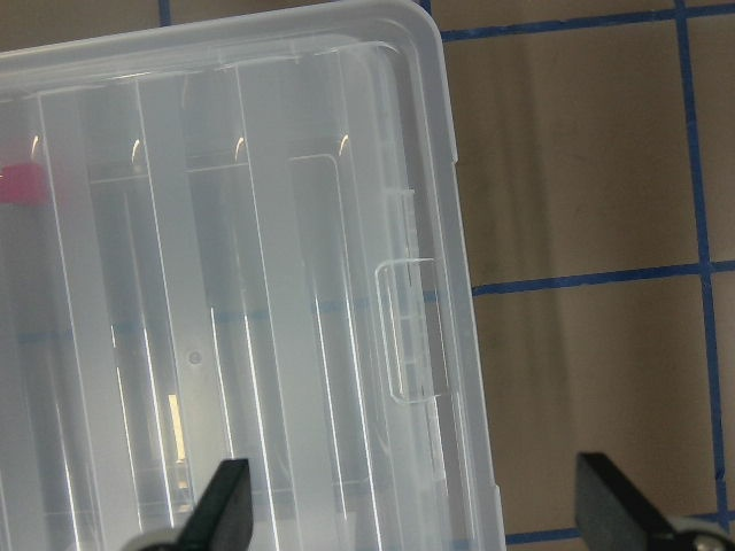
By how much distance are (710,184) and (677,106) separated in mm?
80

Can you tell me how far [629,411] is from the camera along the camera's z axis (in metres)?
0.50

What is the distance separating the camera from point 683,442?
19.88 inches

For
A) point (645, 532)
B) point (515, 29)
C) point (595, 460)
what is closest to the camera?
point (645, 532)

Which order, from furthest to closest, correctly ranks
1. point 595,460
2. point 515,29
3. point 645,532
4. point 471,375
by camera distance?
point 515,29 → point 471,375 → point 595,460 → point 645,532

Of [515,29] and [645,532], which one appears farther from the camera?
[515,29]

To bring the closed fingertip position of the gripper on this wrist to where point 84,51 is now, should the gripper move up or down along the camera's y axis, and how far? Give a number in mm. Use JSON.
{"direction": "up", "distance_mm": 198}

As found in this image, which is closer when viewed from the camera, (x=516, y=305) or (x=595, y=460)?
(x=595, y=460)

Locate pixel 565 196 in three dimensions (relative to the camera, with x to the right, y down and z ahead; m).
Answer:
(0.179, -0.070, 0.497)

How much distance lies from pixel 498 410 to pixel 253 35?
382 mm

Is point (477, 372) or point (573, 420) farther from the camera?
point (573, 420)

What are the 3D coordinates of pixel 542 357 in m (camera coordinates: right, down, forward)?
(0.159, 0.081, 0.503)

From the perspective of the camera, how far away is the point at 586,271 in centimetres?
50.0

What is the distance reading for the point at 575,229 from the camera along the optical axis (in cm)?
49.8

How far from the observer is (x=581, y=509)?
0.468 feet

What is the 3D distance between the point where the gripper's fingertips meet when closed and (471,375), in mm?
170

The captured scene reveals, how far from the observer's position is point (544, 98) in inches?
19.45

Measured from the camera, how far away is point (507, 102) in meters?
0.49

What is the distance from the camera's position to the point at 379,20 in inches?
12.48

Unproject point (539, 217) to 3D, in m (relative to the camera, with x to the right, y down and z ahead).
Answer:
(0.154, -0.051, 0.498)

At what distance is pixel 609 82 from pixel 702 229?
164mm

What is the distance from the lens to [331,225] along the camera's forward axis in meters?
0.42

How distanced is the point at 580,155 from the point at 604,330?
6.53 inches

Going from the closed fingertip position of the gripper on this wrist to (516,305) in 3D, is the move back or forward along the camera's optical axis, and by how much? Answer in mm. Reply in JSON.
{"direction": "forward", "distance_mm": 341}

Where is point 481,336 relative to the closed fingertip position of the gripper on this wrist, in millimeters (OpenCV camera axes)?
(91, 2, 342)

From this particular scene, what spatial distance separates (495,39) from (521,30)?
0.03 meters

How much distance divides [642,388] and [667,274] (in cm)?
11.0
